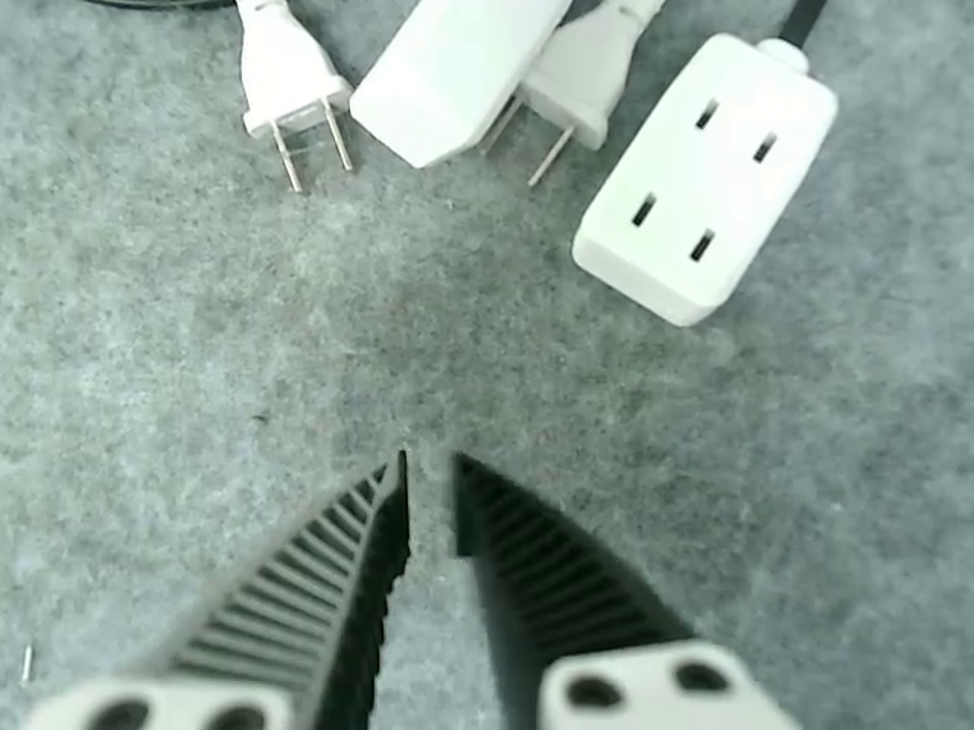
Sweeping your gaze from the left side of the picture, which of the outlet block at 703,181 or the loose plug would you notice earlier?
the loose plug
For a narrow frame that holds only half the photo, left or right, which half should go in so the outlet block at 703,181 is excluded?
left
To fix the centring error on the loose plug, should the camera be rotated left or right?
left
